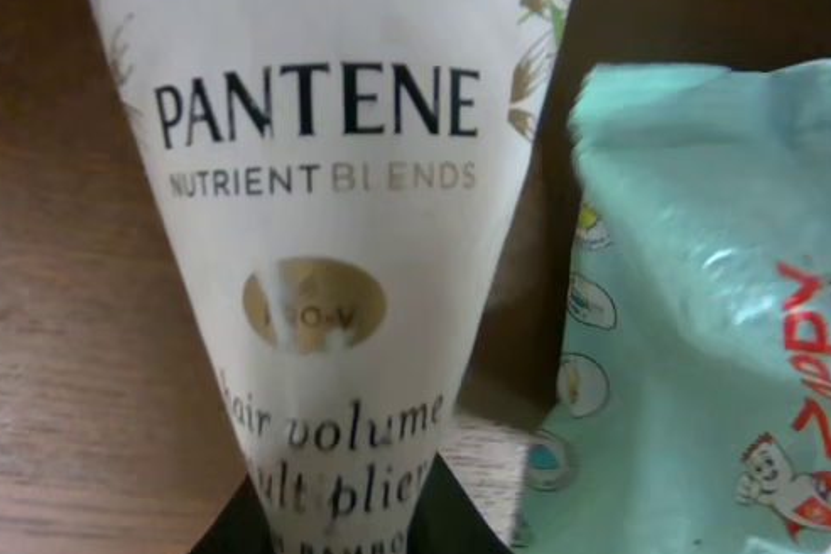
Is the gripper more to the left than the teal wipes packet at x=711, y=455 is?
yes
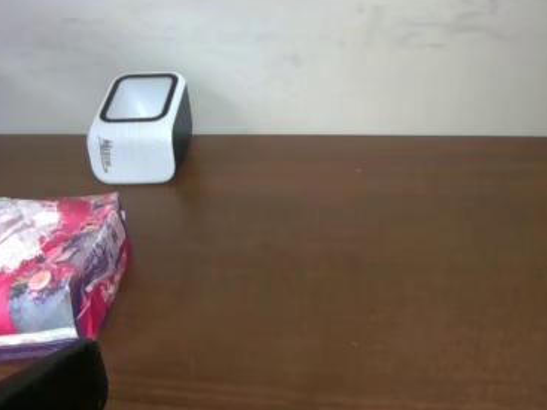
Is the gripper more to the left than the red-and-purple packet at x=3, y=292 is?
no
